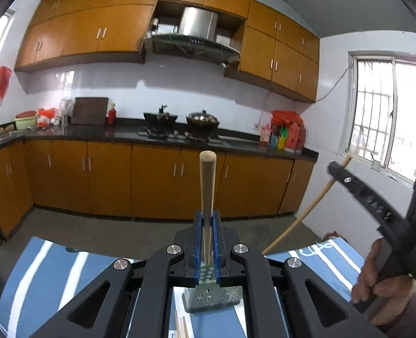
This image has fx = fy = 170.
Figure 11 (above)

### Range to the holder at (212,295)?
The depth is 0.25 m.

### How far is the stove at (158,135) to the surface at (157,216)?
About 0.71 m apart.

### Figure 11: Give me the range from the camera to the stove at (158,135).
It's 1.36 m away.

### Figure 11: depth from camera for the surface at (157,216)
Maybe 1.47 m.

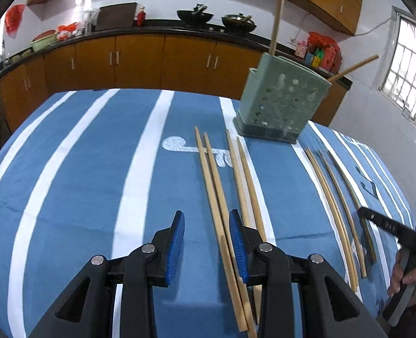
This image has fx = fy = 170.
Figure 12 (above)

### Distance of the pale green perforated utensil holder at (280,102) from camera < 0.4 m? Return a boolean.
true

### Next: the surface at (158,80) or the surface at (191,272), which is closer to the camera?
That's the surface at (191,272).

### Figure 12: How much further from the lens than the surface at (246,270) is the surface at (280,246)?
The surface at (280,246) is 0.09 m farther back.

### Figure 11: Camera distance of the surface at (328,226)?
It's about 1.50 m away.

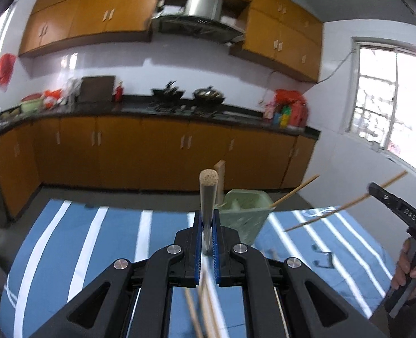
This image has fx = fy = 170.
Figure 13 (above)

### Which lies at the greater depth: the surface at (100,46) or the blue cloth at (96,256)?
the surface at (100,46)

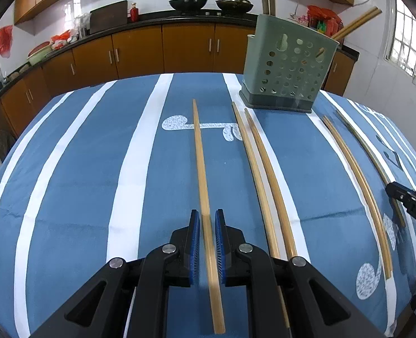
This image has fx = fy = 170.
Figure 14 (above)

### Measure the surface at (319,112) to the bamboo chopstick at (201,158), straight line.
Roughly 0.26 m.

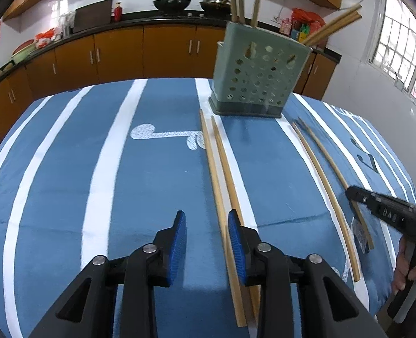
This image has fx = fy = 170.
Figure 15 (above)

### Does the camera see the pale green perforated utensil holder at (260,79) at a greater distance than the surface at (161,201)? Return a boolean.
true

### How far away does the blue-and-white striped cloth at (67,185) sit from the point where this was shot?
It's 0.14 m away.

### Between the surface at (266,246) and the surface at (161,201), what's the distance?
0.10 m or so.

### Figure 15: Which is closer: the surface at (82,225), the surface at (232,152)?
Closer: the surface at (82,225)

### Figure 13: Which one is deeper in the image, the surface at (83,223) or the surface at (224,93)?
My answer is the surface at (224,93).

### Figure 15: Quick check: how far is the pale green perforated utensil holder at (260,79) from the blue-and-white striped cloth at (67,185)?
Approximately 0.28 m.

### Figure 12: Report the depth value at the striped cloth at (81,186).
The depth is 0.16 m.

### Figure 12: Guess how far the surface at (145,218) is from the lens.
About 0.15 m from the camera.

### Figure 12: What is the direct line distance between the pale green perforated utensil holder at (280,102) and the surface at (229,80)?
They're about 1.21 m apart.

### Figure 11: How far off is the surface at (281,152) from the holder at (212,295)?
It's about 1.77 m.

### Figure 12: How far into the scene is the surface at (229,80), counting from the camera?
Roughly 1.28 m.

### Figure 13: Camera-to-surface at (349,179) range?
It's about 1.37 m away.

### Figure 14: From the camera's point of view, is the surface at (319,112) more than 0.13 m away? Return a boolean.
true

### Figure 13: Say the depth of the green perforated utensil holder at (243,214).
I'd say 0.32 m.

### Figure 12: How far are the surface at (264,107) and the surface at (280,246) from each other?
Approximately 0.20 m.

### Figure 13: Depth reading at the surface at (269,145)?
Roughly 1.66 m.

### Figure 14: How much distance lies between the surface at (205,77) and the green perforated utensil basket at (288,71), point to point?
Close to 0.17 m.

